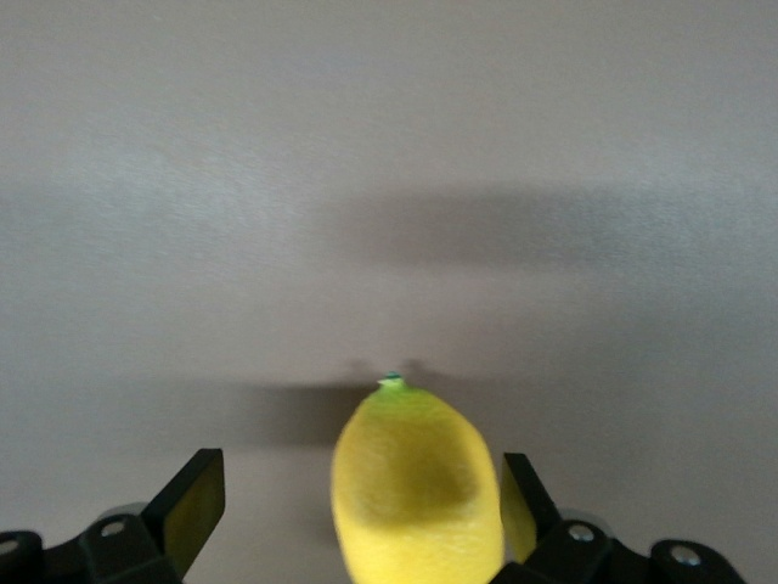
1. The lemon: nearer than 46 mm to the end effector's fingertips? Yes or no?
Yes
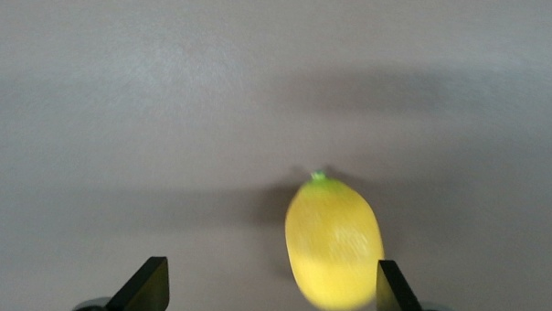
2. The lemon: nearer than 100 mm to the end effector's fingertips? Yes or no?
Yes
